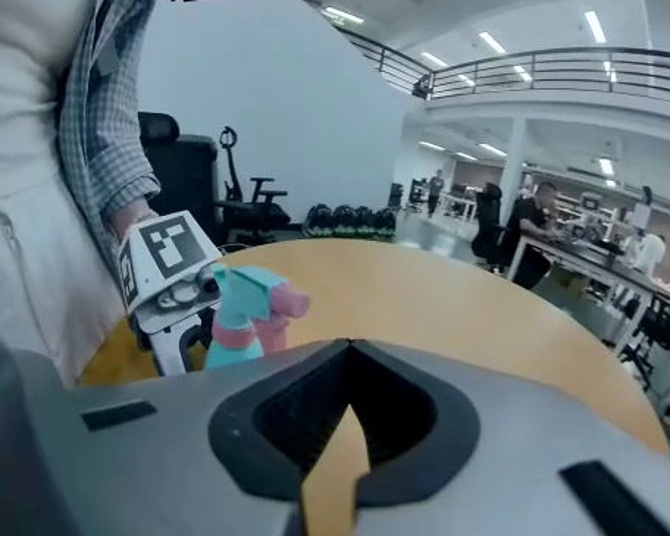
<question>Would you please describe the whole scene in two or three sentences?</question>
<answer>The view looks across a round wooden table in a large, bright indoor workspace, with a person in a checked shirt and light trousers standing on the left beside a device with a black-and-white square marker. A teal and pink spray bottle is next to that device. In the background there are office chairs, desks, people and an upper level with a railing.</answer>
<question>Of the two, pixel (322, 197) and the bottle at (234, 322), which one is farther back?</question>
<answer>Pixel (322, 197)</answer>
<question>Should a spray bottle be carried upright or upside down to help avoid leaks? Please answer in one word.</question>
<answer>Upright</answer>
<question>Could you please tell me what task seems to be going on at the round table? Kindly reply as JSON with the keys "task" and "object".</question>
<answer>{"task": "handling an object with a hand-held gripper", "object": "spray bottle"}</answer>
